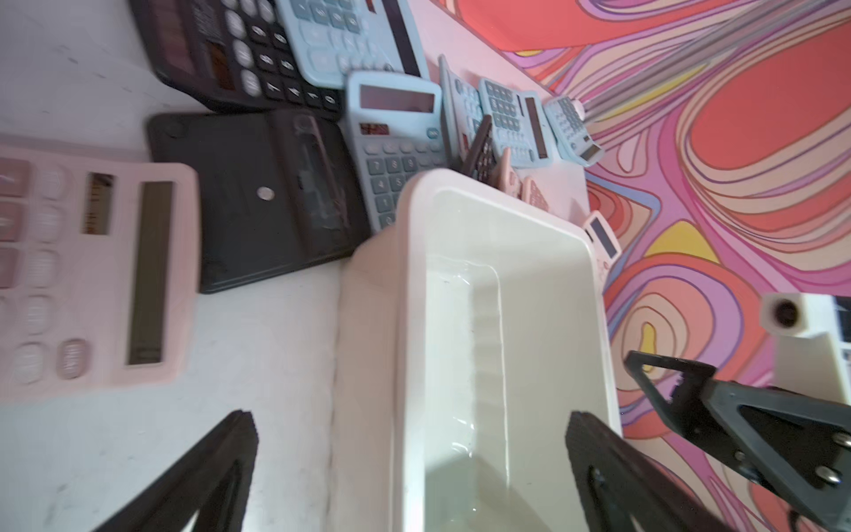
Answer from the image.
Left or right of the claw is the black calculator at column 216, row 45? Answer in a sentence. To grasp the black calculator at column 216, row 45, the jaws have to slide left.
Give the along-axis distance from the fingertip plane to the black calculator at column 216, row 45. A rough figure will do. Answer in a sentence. Along the tool axis, the black calculator at column 216, row 45 sits beyond the tool tip by 20 centimeters.
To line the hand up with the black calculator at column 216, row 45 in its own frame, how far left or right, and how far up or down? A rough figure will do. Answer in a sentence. To line the gripper up with the black calculator at column 216, row 45 in its own frame, it should move 15 centimeters left and 12 centimeters up.
